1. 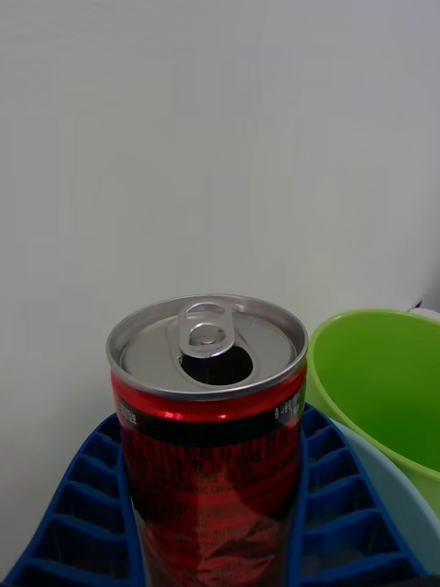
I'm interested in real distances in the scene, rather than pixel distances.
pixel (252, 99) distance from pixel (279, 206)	9.2cm
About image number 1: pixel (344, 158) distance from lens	33.9cm
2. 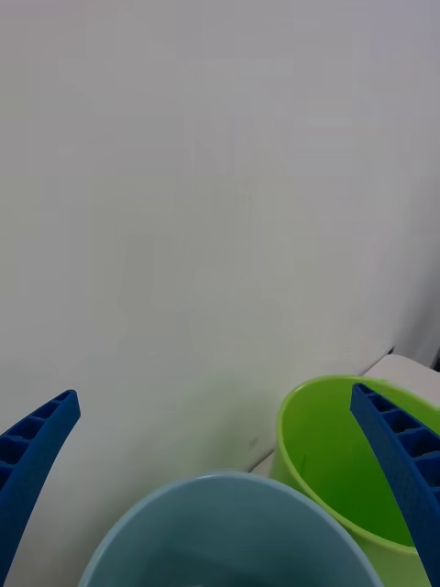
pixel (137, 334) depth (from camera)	27.2cm
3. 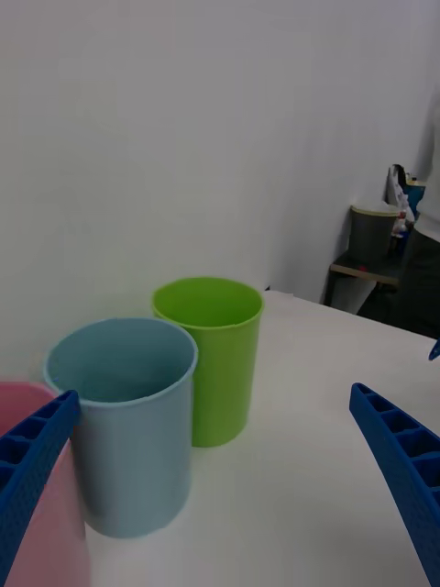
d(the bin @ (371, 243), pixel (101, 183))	137.7cm
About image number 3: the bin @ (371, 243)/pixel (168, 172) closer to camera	pixel (168, 172)
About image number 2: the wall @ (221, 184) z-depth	27.1cm
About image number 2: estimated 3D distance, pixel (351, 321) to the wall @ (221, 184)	38.0cm
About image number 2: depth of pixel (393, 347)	80.6cm
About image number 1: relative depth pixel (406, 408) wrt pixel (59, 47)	18.5cm
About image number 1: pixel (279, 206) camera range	30.7cm
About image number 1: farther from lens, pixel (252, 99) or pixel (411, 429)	pixel (411, 429)
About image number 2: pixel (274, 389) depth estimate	46.9cm
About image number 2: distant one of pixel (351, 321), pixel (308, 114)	pixel (351, 321)
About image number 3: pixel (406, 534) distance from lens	44.3cm
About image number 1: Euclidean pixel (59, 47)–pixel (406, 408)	38.1cm
